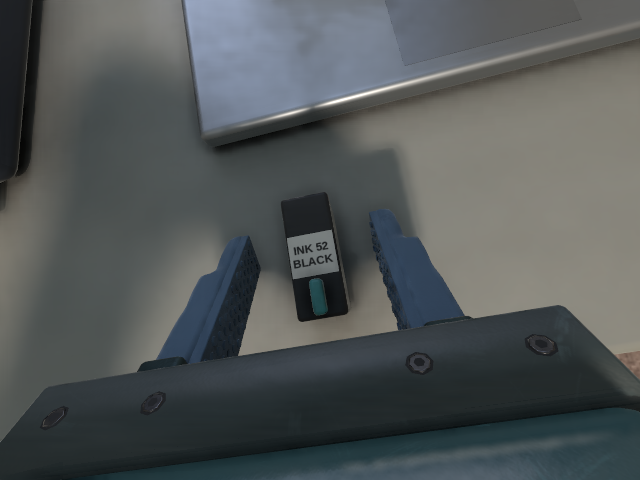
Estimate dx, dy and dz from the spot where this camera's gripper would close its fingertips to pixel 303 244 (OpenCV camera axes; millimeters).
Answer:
(-4, 2, 0)

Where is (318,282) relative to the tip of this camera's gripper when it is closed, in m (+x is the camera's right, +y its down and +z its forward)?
(0.003, 0.018, -0.012)

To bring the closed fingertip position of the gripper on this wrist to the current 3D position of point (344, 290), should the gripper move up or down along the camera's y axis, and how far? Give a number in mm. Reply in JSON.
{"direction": "down", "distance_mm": 23}

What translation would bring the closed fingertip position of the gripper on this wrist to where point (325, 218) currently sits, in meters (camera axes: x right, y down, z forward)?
(0.006, -0.011, 0.001)

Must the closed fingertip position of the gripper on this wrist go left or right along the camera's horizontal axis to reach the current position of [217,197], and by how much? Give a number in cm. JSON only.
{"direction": "left", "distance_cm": 6.2}

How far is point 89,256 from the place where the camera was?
21.0cm

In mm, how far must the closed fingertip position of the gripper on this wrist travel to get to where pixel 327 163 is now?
70

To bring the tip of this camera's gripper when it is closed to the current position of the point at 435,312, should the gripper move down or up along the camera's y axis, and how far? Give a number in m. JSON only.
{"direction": "down", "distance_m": 0.018}

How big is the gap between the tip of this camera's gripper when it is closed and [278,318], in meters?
0.061

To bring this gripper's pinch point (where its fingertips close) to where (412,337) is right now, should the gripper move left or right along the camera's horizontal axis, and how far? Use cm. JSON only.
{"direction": "right", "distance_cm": 2.2}

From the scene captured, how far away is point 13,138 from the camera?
8.52 inches

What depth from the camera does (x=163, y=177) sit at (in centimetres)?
21.4

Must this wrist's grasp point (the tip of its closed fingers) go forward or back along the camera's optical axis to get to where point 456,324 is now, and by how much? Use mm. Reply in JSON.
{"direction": "back", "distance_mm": 90}

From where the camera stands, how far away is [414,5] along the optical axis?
0.636 ft

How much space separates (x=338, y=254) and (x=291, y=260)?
0.074 ft

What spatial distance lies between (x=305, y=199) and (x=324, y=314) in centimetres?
5.6

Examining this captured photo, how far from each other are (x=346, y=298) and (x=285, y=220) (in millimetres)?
47

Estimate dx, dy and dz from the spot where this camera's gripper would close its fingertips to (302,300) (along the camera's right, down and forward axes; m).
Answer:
(-0.004, 0.027, -0.004)

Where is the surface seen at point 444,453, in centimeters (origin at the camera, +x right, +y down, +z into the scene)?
(1.7, 2.9, 4.3)

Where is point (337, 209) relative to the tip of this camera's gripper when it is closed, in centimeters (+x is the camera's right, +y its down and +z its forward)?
(1.4, -1.9, 4.3)
